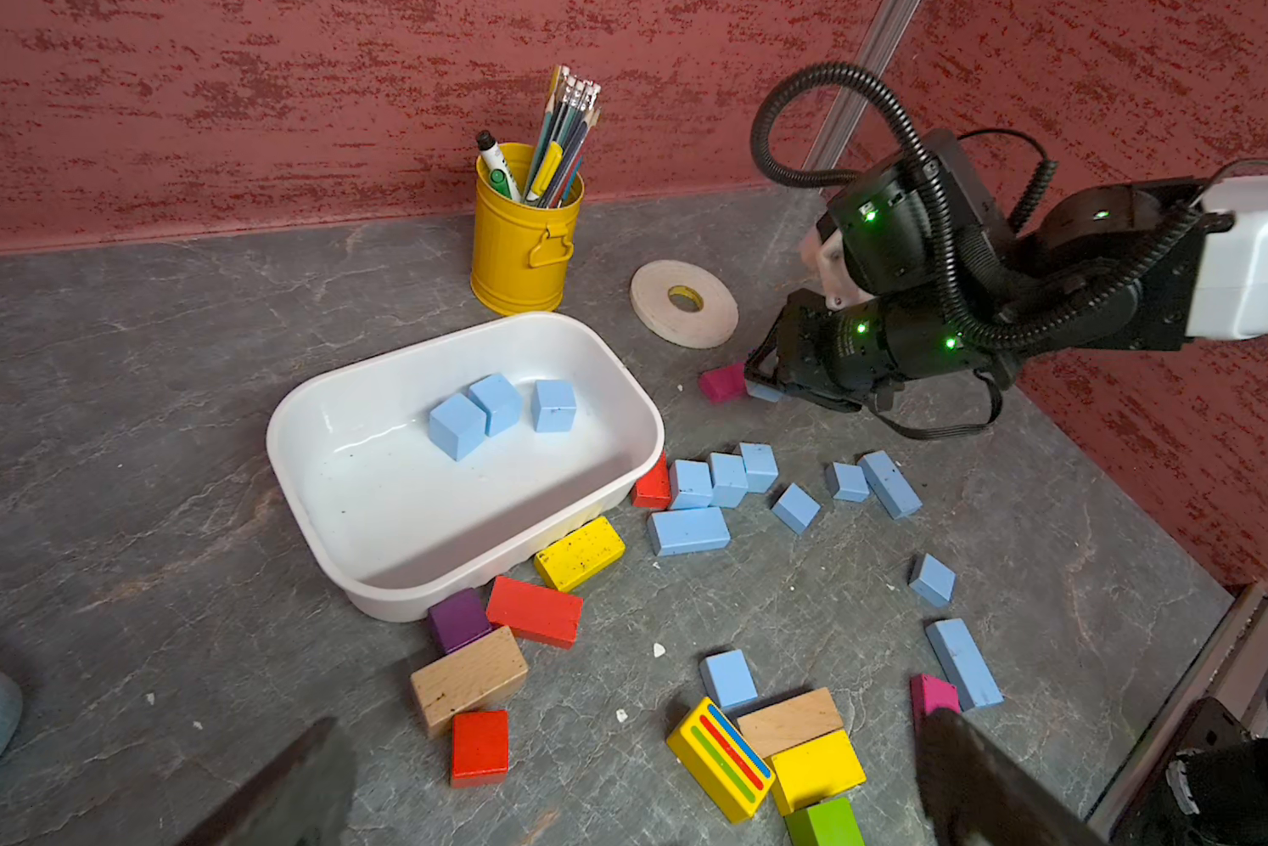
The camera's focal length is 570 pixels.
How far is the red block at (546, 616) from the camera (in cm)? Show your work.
Real span ≈ 5.9 cm
Edges: (490, 601), (578, 625)
Span in pixels = sqrt((578 - 490)^2 + (625 - 601)^2) = 91 px
Distance from the camera = focal length * real span / span in pixels = 570 * 5.9 / 91 = 37.0 cm
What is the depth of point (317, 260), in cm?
52.5
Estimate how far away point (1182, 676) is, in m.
0.514
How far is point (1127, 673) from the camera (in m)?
0.495
